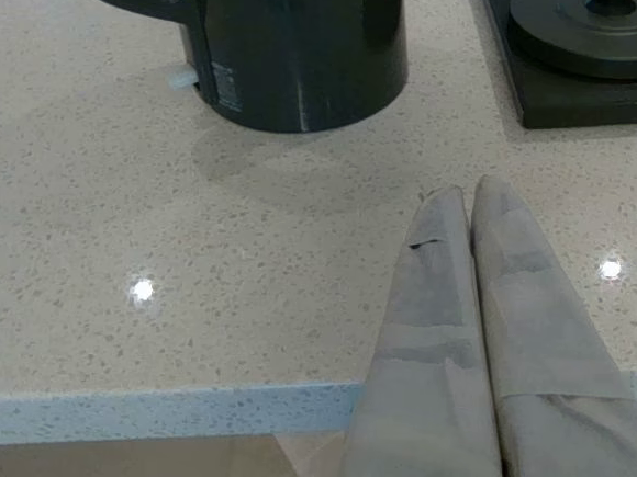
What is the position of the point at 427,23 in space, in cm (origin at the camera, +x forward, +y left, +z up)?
(53.2, -8.3, 16.3)

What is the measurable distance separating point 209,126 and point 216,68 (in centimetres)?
5.3

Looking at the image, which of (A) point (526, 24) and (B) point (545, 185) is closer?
(B) point (545, 185)

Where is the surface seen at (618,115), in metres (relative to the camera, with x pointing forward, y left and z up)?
(0.418, -0.184, 0.076)

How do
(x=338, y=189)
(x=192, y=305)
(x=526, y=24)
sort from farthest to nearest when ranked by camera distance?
(x=526, y=24) → (x=338, y=189) → (x=192, y=305)

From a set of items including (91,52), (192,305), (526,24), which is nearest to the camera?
(192,305)

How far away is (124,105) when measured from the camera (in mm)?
489

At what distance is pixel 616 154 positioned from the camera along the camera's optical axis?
0.406m

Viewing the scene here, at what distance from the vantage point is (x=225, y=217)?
39.7 centimetres

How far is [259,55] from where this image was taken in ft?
1.302

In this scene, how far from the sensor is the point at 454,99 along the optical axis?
0.459 m

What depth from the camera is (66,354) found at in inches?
13.41

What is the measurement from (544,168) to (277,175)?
0.155 metres

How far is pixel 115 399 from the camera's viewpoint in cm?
32.4

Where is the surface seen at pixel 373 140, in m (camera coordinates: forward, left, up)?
(0.435, -0.035, 0.060)

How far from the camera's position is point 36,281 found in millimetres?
377

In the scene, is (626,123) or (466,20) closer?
(626,123)

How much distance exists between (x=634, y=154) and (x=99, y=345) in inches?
12.22

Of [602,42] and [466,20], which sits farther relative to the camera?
[466,20]

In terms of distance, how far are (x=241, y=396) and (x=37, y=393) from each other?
0.293ft

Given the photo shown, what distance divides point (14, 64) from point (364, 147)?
10.97 inches

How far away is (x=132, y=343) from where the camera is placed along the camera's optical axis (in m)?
0.340
